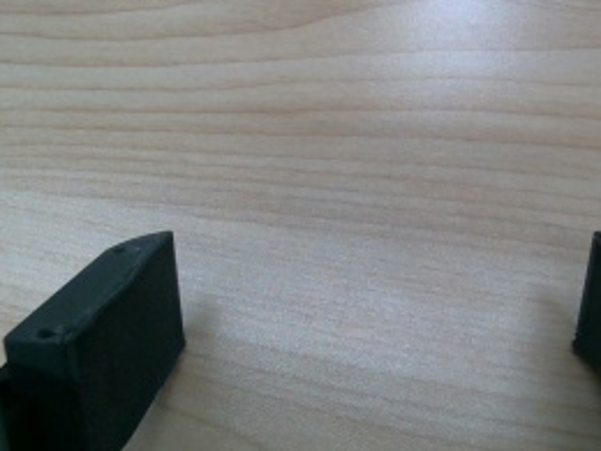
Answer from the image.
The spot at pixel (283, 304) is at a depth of 10.5 centimeters.
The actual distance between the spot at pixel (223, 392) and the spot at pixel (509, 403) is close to 5.5 centimeters.
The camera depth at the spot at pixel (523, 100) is 12.7 centimeters.
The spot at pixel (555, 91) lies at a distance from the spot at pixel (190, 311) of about 10.7 centimeters.
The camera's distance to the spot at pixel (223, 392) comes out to 9.8 centimeters.
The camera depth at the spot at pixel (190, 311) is 10.6 centimeters.
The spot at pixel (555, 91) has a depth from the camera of 12.8 centimeters.
